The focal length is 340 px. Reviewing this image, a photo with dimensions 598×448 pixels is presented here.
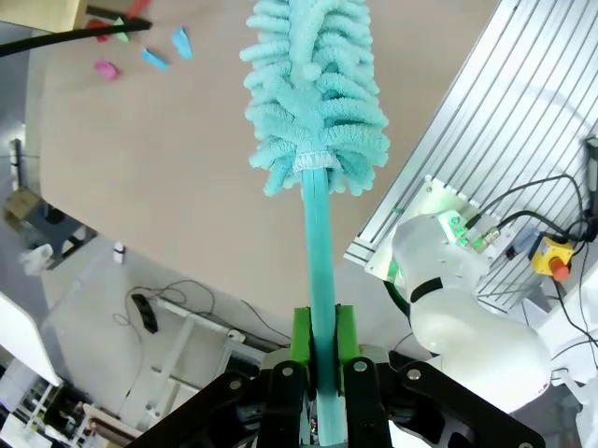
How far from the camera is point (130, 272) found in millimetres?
1914

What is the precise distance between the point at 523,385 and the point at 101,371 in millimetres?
3700

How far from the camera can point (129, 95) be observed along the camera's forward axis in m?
0.433

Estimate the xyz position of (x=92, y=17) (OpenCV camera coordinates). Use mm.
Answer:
(-313, -318, 366)

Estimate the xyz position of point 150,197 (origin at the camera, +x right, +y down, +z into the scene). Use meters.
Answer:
(-0.251, -0.054, 0.525)

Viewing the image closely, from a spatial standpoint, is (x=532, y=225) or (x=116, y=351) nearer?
(x=532, y=225)

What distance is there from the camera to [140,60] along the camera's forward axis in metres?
0.402

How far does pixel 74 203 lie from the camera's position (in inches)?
21.96

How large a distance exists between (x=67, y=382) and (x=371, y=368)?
5010mm

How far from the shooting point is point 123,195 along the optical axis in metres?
0.531

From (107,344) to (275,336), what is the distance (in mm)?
1622

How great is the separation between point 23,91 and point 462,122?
2.178 m

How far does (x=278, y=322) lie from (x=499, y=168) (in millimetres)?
1602

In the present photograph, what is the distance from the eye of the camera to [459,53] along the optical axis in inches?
13.75

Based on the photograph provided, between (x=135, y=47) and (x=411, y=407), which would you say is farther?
(x=135, y=47)

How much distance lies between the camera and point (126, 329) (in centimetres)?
226.7

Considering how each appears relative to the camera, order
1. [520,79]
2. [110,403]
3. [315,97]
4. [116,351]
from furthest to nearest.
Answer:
[110,403] → [116,351] → [520,79] → [315,97]

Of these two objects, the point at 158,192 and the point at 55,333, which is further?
the point at 55,333

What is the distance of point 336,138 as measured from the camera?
12.3cm

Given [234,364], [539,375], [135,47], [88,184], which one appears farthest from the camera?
[234,364]

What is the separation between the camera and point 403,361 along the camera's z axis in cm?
199.2

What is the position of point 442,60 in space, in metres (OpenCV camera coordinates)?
(0.173, -0.209, 0.358)

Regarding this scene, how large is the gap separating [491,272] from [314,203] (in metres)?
0.695
